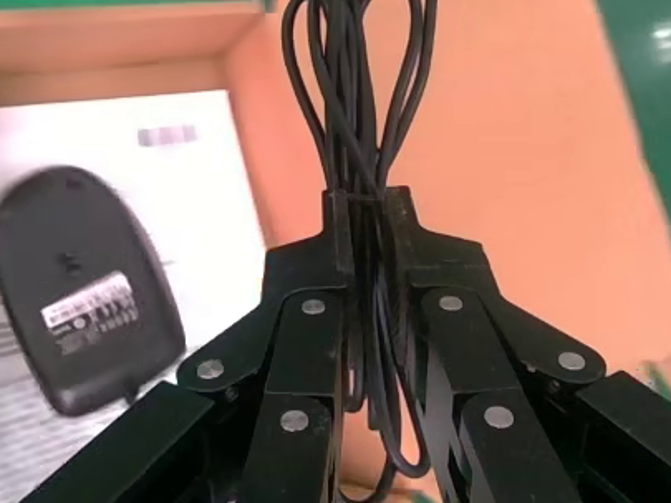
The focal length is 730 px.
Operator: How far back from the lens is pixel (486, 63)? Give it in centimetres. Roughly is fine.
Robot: The camera is 39 cm from pixel (486, 63).
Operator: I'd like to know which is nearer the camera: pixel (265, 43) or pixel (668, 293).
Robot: It looks like pixel (265, 43) is nearer.
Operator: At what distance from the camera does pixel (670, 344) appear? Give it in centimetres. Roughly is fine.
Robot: Estimated at 42 cm.
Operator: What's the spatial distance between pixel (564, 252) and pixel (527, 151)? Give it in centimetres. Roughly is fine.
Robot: 6 cm or so.
